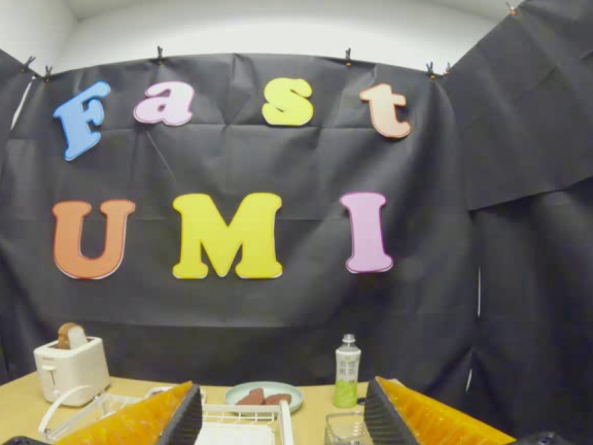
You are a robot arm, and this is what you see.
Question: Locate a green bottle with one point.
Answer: (345, 372)

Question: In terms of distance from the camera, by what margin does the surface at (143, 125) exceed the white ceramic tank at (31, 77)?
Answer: This photo doesn't show any white ceramic tank.

